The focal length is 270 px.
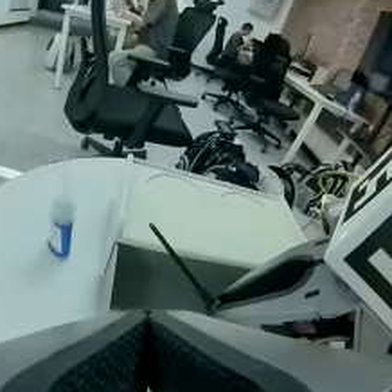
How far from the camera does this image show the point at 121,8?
6.381ft

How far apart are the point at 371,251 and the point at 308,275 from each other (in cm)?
6.8

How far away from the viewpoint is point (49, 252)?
0.893ft

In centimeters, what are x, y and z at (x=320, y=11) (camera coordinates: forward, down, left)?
(357.1, -272.0, -200.6)

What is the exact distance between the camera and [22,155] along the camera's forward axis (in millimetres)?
1307

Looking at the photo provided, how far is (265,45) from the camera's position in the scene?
107.36 inches

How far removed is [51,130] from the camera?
5.235ft

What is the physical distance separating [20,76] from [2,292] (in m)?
2.642

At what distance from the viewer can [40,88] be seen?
1.997 meters

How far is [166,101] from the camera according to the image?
931mm

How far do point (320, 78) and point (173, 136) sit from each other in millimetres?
2798

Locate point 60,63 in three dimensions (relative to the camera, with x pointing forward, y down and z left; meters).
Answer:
(2.048, -1.188, 1.172)

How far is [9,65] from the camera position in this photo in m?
2.165

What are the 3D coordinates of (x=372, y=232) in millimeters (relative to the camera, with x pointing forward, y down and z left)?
(121, 18, -83)

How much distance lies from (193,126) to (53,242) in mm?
2395

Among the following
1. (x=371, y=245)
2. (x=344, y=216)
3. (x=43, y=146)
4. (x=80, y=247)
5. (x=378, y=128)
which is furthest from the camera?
(x=378, y=128)

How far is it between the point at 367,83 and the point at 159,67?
1.820 metres

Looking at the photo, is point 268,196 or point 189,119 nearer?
point 268,196

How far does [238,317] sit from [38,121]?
190.3 cm

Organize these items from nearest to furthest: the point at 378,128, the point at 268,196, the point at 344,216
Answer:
1. the point at 344,216
2. the point at 268,196
3. the point at 378,128

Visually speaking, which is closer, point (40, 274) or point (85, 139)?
point (40, 274)

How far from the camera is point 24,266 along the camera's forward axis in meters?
0.245
